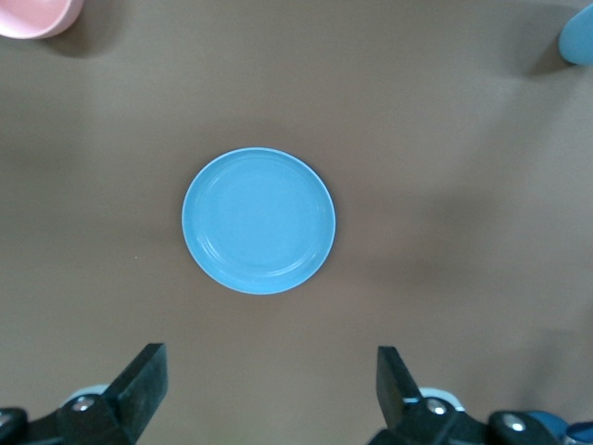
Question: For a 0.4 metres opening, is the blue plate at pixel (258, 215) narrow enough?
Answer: Yes.

